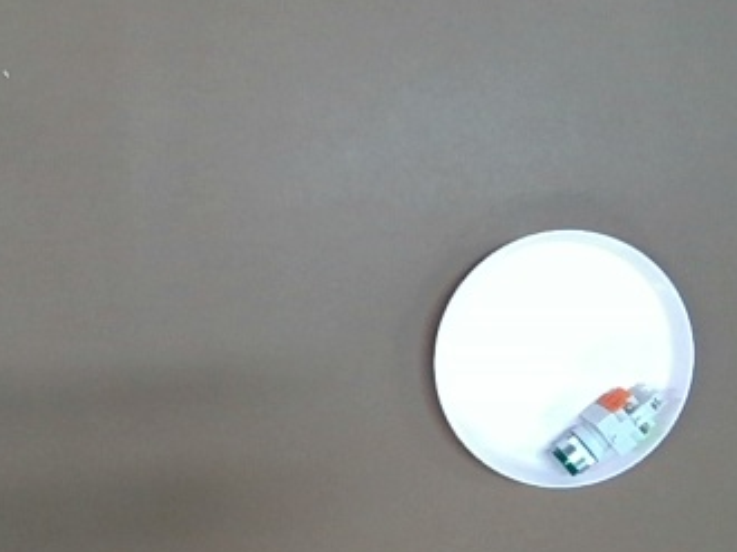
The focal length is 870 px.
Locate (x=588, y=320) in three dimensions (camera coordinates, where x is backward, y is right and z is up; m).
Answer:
(-0.642, 0.157, -0.033)

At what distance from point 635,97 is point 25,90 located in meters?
0.433

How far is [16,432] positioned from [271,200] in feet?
0.831

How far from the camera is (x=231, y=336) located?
621 mm

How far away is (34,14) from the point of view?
60.0 cm

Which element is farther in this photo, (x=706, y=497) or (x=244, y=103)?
(x=706, y=497)

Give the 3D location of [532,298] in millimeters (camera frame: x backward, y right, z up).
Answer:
(-638, 116, -17)

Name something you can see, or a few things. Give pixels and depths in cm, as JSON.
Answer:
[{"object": "white plate", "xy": [523, 322], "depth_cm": 63.7}]

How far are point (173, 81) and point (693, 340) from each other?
0.421m

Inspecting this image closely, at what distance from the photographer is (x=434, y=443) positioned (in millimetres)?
639

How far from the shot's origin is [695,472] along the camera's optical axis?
659mm

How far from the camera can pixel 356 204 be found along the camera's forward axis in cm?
62.8

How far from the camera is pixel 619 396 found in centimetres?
63.5

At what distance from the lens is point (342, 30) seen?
0.622 m

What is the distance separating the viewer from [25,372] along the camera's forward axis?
60.7 centimetres

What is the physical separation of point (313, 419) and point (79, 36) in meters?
0.320
